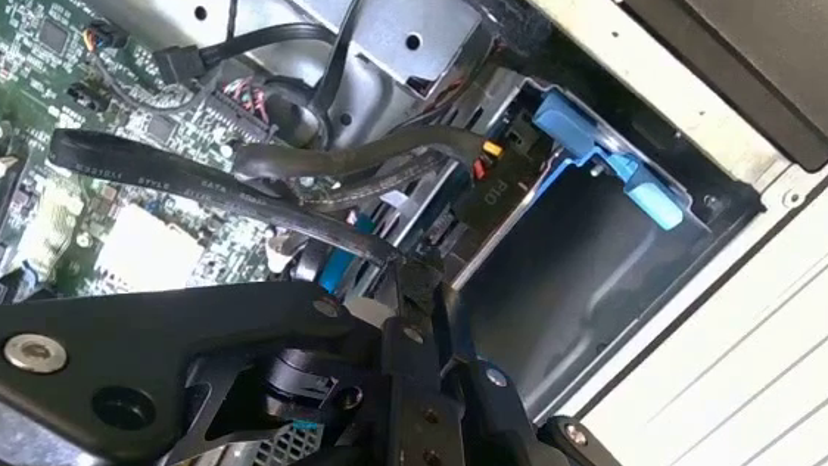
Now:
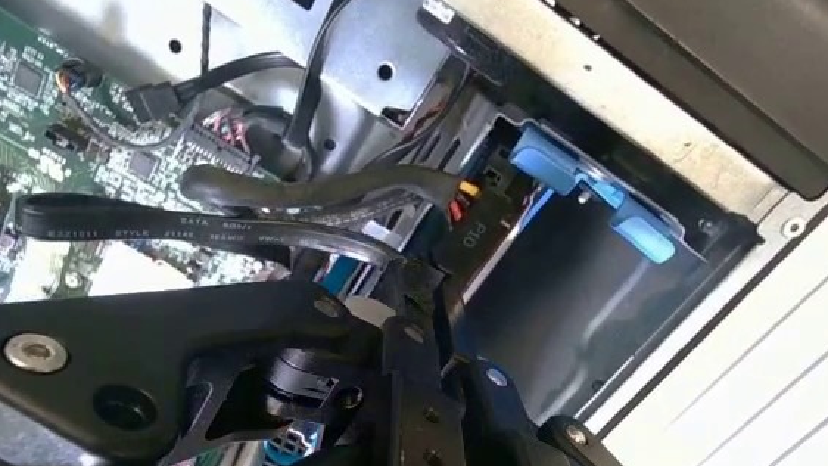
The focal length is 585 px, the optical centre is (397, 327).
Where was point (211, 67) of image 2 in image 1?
[237, 34]
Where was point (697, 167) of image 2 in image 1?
[710, 135]
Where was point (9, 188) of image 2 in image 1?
[27, 144]
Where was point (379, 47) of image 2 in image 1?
[409, 17]
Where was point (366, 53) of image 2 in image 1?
[396, 22]
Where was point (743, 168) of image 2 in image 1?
[751, 139]
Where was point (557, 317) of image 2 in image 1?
[562, 290]
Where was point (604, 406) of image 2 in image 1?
[605, 367]
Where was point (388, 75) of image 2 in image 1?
[415, 46]
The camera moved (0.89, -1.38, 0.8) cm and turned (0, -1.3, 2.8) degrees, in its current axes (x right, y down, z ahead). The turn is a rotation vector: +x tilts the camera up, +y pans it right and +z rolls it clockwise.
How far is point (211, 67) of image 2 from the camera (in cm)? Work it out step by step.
Same point in image 1: (237, 34)
Lens distortion: small
Without the rotation = (237, 34) rotated by (0, 1.3, -2.8) degrees = (237, 44)
Disparity in x = 237 - 211 = 26 px
Pixels from centre = 237 - 397 = -160 px
Depth = (focal length * move right - pixels from centre * move ahead) / disparity = (585 * 0.89 - (-160) * 0.8) / 26 = (520.65 - (-128)) / 26 = 648.65 / 26 = 24.9 cm
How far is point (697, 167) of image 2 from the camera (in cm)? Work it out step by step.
Same point in image 1: (710, 135)
Lens distortion: small
Without the rotation = (710, 135) rotated by (0, 1.3, -2.8) degrees = (717, 117)
Disparity in y = 117 - 167 = -50 px
Pixels from centre = 117 - 327 = -210 px
Depth = (focal length * move down - pixels from centre * move ahead) / disparity = (585 * (-1.38) - (-210) * 0.8) / (-50) = (-807.3 - (-168)) / (-50) = -639.3 / (-50) = 12.8 cm
